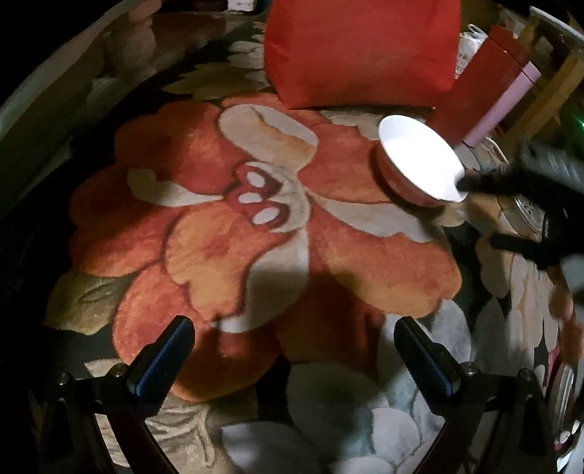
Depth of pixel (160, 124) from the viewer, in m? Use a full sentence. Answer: Seen from the camera, pixel (160, 124) lies at a depth of 0.211 meters.
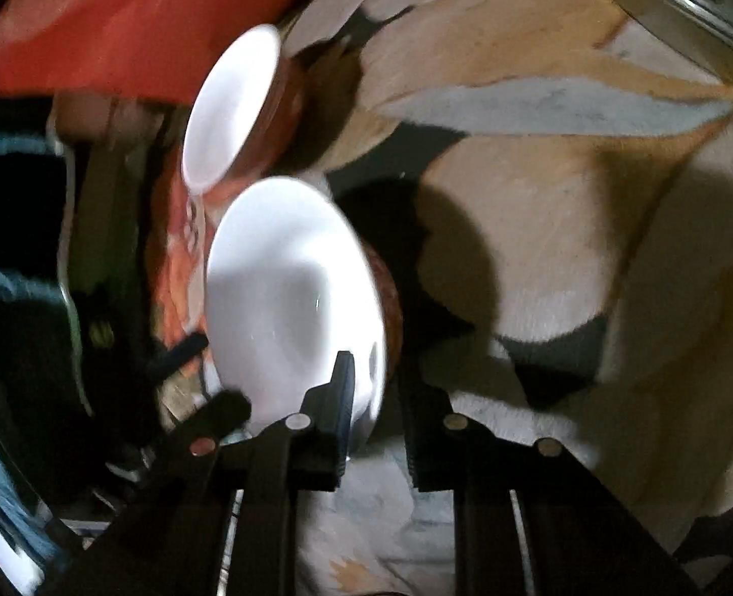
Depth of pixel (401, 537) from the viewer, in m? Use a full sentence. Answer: Seen from the camera, pixel (401, 537) lies at a depth of 0.131 meters.
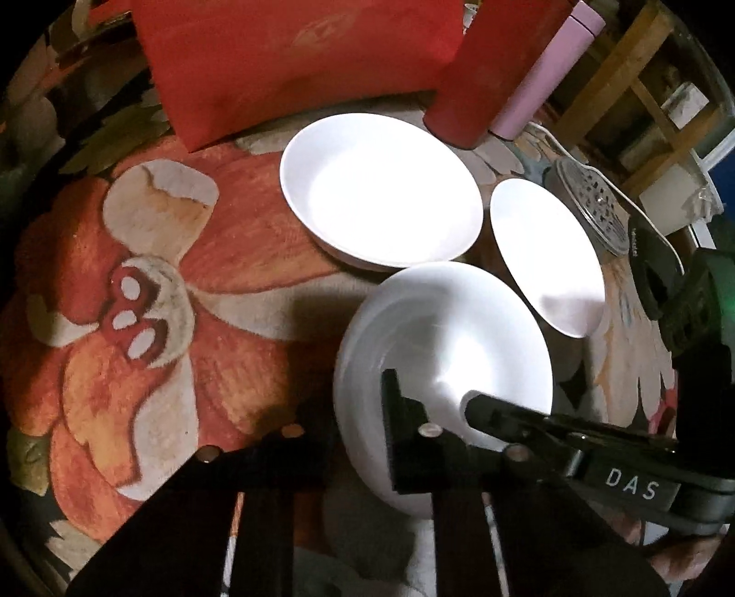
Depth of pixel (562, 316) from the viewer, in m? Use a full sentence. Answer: Seen from the camera, pixel (562, 316) lies at a depth of 0.161 meters.
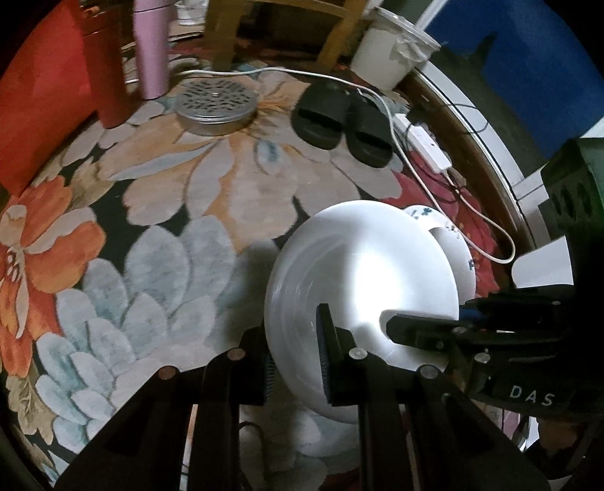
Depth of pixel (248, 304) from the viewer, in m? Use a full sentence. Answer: Seen from the camera, pixel (248, 304) lies at a depth of 0.247 meters.
